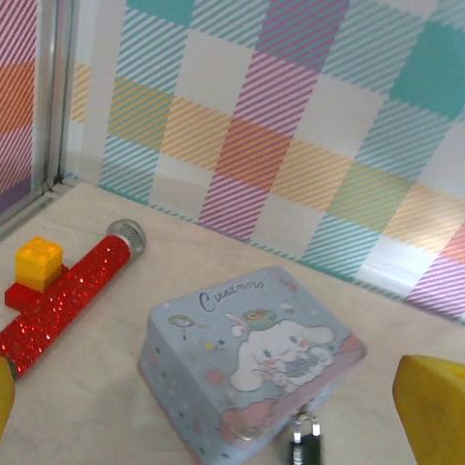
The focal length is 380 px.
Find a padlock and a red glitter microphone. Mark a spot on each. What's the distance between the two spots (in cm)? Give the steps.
Padlock: pixel (305, 448), depth: about 30.7 cm
Red glitter microphone: pixel (27, 336), depth: about 31.4 cm
Gap in the image plane: about 24.6 cm
Depth gap = 31.4 - 30.7 = 0.7 cm
Distance = sqrt(gap in the image plane^2 + depth gap^2) = sqrt(24.6^2 + 0.7^2) = 24.6 cm
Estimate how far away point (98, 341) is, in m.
0.368
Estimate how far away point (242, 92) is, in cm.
50.6
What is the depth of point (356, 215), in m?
0.550
